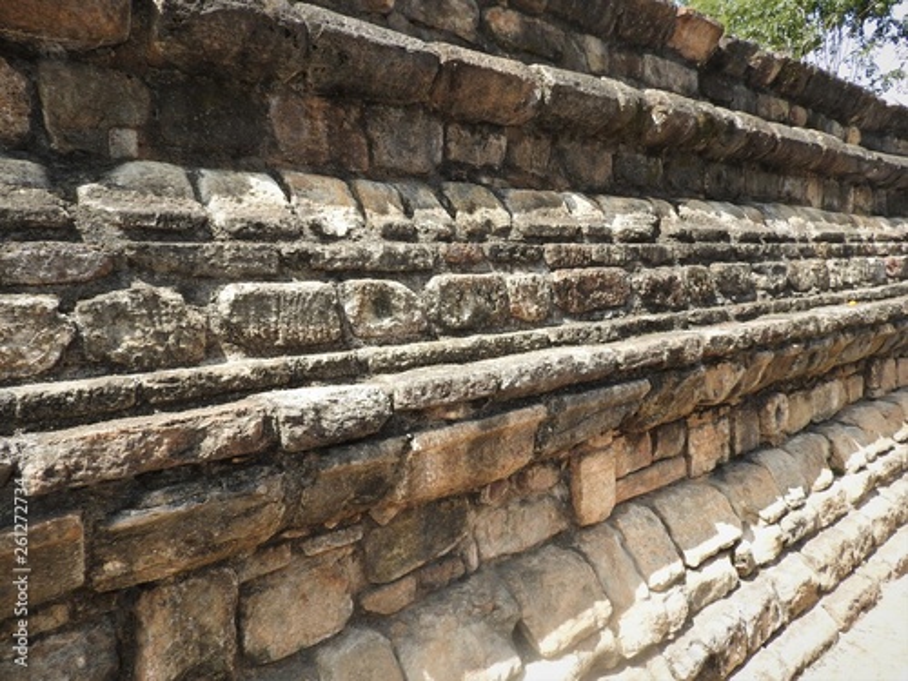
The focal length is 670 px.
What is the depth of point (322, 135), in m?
1.71
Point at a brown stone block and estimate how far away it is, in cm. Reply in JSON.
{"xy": [186, 529], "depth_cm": 124.0}
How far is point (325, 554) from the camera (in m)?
1.51
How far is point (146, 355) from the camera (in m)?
1.30
